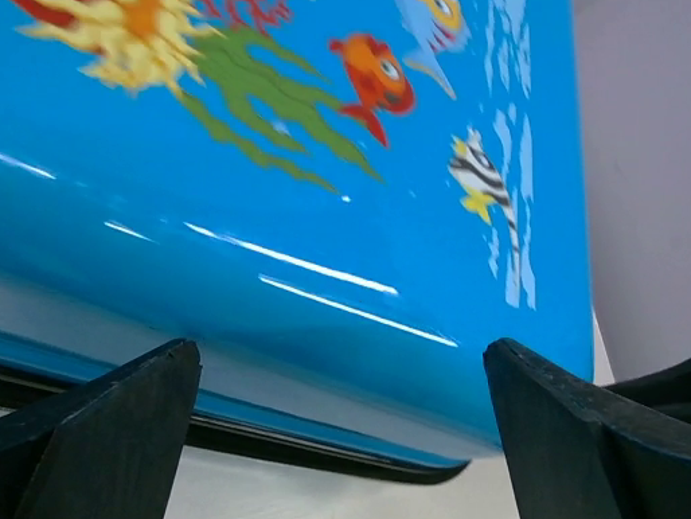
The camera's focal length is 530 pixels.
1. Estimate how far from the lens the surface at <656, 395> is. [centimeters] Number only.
31.0
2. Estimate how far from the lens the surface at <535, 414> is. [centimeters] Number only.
10.5
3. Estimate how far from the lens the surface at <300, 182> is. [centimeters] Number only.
16.2
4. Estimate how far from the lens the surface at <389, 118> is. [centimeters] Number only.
19.8
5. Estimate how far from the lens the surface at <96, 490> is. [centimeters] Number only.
9.2
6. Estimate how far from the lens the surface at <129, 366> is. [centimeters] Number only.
11.7
